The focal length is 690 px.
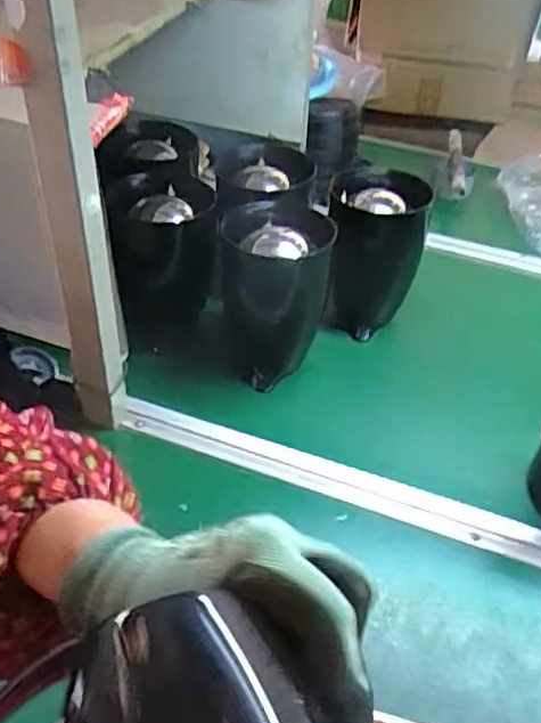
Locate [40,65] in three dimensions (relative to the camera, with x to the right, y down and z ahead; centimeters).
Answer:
(-17.5, -22.4, 53.3)

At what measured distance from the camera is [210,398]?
942 mm

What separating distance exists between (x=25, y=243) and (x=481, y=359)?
576 millimetres

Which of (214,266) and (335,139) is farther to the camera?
(335,139)

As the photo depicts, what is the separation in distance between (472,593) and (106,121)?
0.54m

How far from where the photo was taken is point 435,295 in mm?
988

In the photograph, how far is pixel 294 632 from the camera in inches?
10.46

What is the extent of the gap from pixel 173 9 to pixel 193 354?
44.3 centimetres

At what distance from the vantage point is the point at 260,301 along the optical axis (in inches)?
32.30

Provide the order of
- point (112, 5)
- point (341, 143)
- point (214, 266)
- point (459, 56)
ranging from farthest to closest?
1. point (459, 56)
2. point (341, 143)
3. point (112, 5)
4. point (214, 266)

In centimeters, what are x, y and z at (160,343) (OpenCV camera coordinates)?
(-14.7, -2.3, 93.0)

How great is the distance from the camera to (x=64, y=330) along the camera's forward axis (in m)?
0.79

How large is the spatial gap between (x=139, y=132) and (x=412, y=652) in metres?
0.74

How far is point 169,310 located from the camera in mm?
895

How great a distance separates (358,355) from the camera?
0.95m

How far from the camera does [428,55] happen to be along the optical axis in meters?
1.73

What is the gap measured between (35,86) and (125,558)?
15.91 inches

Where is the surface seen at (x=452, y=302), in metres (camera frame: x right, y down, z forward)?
(0.256, -0.082, 0.973)

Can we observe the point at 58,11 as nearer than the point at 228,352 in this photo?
Yes

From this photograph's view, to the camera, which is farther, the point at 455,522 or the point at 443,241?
the point at 443,241

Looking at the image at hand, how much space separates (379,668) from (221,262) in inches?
17.83

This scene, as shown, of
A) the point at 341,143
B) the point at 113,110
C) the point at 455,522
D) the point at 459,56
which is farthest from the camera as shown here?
the point at 459,56

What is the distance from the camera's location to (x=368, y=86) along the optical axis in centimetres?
165.2
